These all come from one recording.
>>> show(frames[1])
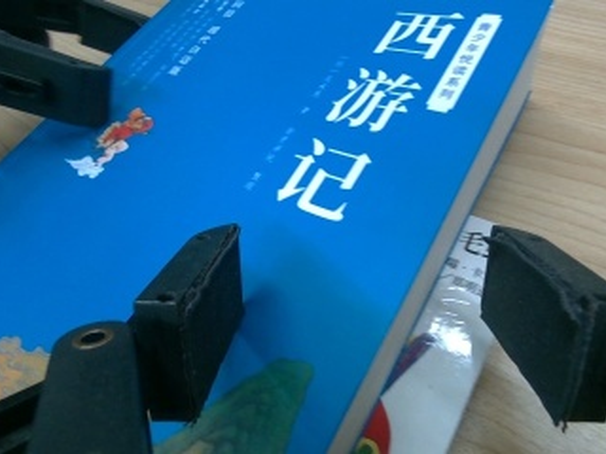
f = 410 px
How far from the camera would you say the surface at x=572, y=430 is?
Looks like 105 mm.

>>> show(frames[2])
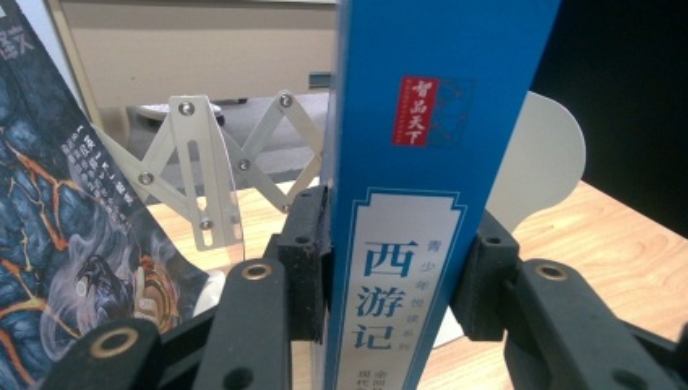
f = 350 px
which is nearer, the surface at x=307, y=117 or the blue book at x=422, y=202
It looks like the blue book at x=422, y=202 is nearer.

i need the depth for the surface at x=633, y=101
The surface at x=633, y=101 sits about 1005 mm away.

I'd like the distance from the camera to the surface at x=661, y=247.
387 mm or so.

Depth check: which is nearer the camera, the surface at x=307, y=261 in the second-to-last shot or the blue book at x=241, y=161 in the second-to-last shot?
The surface at x=307, y=261 in the second-to-last shot is closest.

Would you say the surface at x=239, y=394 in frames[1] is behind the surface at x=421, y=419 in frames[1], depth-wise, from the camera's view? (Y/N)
N

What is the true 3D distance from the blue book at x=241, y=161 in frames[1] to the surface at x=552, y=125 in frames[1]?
Around 121 mm.

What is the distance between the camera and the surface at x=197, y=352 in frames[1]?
68 mm, roughly.

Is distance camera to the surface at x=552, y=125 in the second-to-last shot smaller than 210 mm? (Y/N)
Y

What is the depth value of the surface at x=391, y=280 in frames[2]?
Around 81 mm.

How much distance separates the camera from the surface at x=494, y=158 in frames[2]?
66 mm from the camera.

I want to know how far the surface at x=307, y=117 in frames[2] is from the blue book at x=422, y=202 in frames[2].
219 mm or so.

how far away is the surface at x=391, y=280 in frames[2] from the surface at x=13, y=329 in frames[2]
Around 139 mm, point to point.

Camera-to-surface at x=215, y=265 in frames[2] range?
314 mm from the camera.

